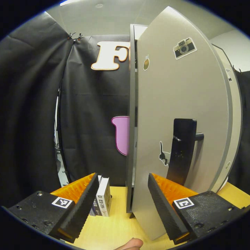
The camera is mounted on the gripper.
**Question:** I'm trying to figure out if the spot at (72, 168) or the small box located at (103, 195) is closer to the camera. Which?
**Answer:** small box located at (103, 195)

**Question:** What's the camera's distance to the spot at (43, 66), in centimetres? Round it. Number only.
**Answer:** 40

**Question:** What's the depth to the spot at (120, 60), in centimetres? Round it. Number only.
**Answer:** 61

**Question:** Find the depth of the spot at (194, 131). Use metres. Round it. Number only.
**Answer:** 0.10

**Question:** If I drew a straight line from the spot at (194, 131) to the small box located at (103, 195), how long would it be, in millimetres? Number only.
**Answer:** 446

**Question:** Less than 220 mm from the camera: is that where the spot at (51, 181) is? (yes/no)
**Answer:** no

